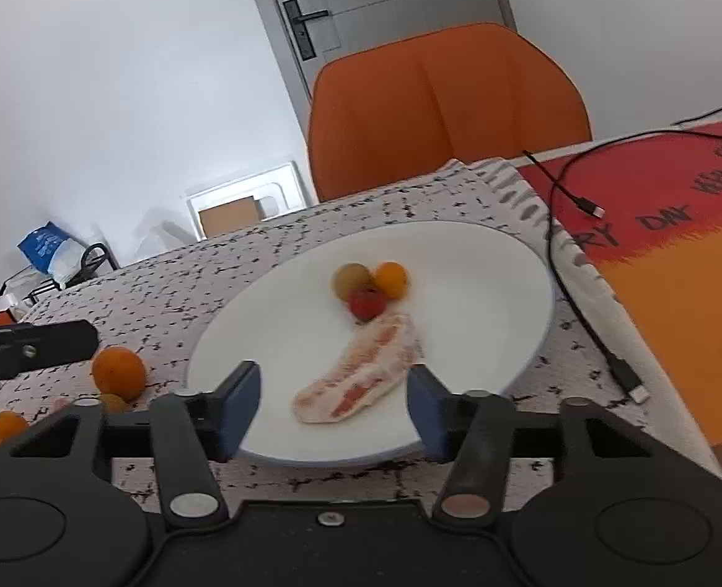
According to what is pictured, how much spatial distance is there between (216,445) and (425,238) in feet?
0.818

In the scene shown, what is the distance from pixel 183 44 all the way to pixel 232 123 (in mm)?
376

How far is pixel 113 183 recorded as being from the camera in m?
1.741

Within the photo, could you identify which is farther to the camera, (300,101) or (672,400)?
(300,101)

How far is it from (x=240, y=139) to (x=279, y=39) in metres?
0.416

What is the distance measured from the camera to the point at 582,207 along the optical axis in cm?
35.3

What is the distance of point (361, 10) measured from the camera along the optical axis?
143.8 centimetres

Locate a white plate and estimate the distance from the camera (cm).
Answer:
(492, 279), 27.2 cm

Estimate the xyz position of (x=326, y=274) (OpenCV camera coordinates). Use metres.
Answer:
(-0.025, -0.014, 0.331)

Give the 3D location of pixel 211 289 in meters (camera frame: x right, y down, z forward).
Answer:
(-0.142, -0.003, 0.425)

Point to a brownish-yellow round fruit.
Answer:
[351, 278]

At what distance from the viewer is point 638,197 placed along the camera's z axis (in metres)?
0.351

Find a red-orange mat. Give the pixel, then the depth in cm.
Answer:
(701,286), 23.7 cm

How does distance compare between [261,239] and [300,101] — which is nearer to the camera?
[261,239]

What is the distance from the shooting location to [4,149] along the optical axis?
161.1 centimetres

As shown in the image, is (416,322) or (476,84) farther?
(476,84)

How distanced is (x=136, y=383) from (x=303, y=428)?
0.485 feet

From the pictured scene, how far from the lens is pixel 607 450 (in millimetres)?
77

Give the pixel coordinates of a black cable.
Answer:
(572,199)

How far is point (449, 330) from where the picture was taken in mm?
268

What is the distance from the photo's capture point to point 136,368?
11.84 inches
